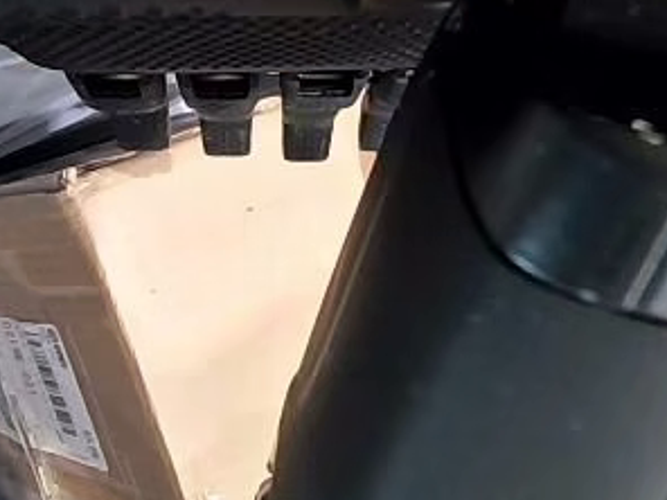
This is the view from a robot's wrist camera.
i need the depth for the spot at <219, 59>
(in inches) Approximately 3.5 inches.
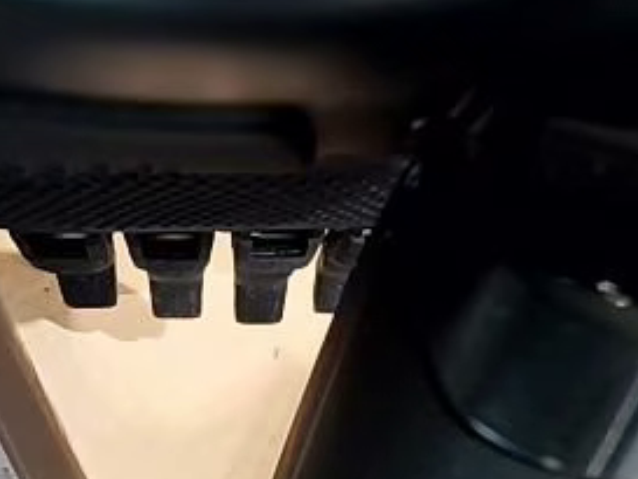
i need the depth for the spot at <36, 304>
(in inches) Approximately 8.2 inches.
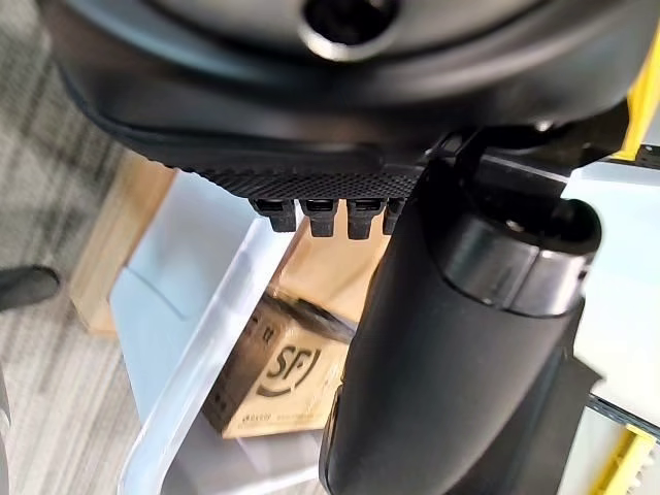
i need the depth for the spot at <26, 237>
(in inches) Approximately 19.1 inches.
